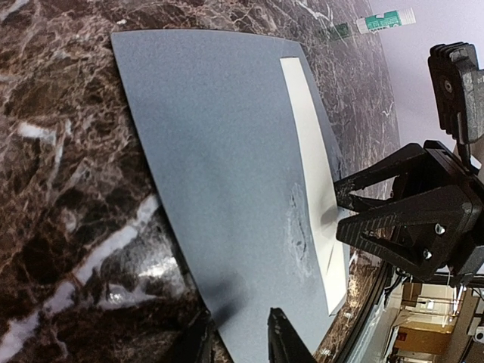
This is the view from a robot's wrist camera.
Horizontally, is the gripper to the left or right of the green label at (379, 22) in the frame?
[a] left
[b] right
[a] left

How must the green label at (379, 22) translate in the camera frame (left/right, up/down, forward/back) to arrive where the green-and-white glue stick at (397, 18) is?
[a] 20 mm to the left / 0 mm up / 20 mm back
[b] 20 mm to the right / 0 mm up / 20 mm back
[b] 20 mm to the right / 0 mm up / 20 mm back

